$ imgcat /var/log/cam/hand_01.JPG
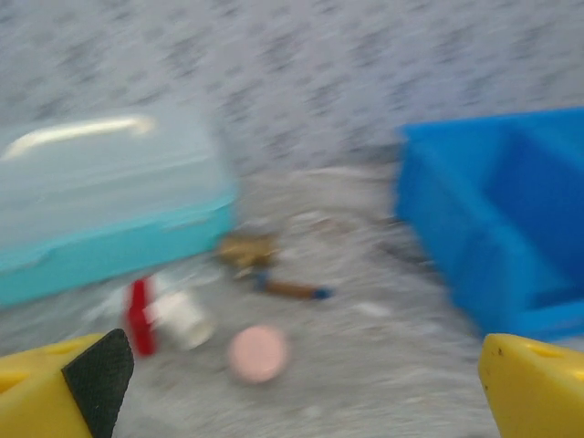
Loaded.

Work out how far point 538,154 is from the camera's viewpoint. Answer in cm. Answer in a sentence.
It's about 39.3 cm away.

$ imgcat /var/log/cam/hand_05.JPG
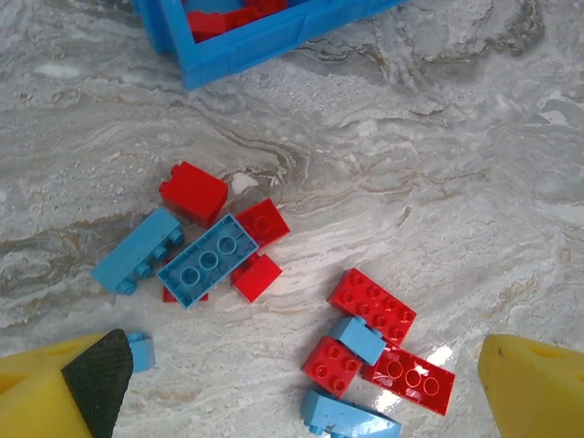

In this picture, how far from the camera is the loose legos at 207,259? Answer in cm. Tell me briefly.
24.9 cm, roughly.

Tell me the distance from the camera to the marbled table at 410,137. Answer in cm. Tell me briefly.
About 35.3 cm from the camera.

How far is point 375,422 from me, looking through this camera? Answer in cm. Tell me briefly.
24.5 cm.

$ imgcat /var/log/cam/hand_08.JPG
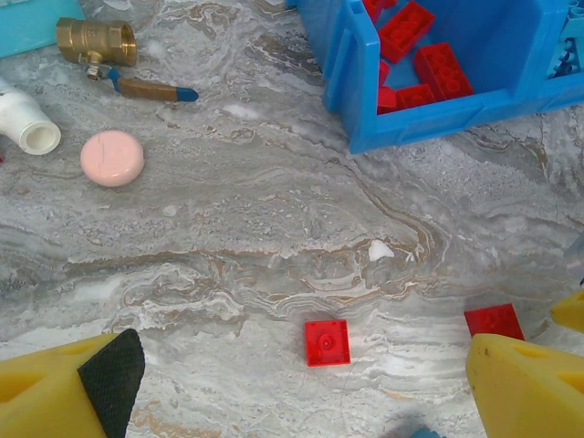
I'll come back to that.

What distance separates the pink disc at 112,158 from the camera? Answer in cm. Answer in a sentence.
Its depth is about 29.0 cm.

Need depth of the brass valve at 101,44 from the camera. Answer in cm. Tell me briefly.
Depth: 31.1 cm.

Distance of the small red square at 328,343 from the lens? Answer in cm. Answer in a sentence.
It's 26.6 cm away.

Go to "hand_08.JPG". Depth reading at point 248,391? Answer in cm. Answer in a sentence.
It's roughly 26.2 cm from the lens.

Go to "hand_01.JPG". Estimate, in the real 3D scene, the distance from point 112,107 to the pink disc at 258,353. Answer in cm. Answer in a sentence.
It's about 35.7 cm.

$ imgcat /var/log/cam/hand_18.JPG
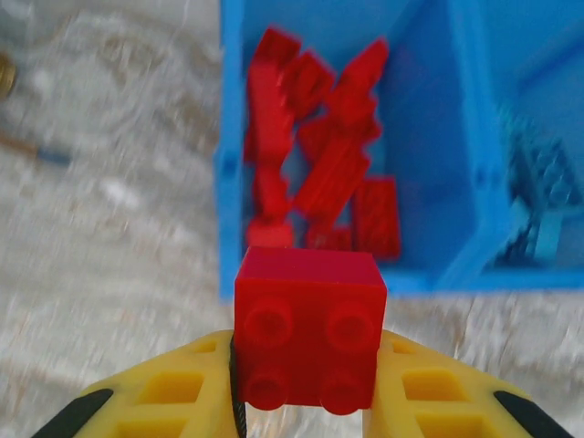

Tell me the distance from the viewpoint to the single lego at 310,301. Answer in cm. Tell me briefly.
7.6 cm or so.

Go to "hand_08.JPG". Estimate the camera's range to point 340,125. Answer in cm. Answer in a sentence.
The depth is 34.2 cm.

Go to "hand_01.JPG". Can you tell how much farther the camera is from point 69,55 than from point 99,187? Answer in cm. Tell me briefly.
Something like 9.2 cm.

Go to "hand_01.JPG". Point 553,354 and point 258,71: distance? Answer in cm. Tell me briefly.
Around 44.8 cm.

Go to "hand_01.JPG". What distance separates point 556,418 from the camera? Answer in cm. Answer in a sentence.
Point 556,418 sits about 6.6 cm away.

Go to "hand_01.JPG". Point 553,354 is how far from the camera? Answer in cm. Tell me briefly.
Maybe 7.5 cm.

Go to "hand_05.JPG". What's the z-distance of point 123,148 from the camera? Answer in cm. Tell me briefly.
Looks like 29.0 cm.

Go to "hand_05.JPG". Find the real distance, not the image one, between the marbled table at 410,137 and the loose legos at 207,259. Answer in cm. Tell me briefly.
Looks like 23.1 cm.

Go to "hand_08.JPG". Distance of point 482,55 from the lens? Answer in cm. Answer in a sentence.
It's 32.0 cm away.

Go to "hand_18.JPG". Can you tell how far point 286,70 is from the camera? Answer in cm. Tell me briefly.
Close to 28.4 cm.

